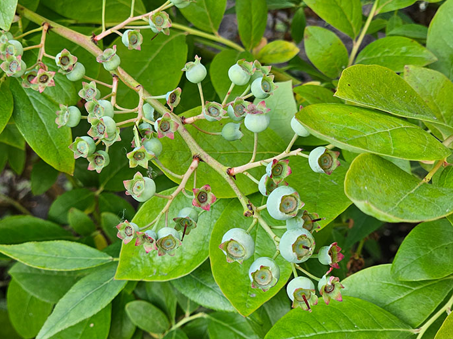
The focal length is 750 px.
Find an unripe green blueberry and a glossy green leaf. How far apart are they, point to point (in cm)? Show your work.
Unripe green blueberry: pixel (237, 245), depth ≈ 20.6 cm
Glossy green leaf: pixel (220, 154), depth ≈ 24.3 cm
Gap across the image ≈ 2.5 cm
Depth gap = 24.3 − 20.6 = 3.7 cm
Distance = √(gap across the image² + depth gap²) = √(2.5² + 3.7²) = 4.5 cm
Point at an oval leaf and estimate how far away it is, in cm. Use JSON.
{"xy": [55, 255], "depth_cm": 28.2}
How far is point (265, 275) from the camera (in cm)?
20.9
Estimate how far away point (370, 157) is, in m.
0.207
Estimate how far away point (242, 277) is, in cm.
23.7
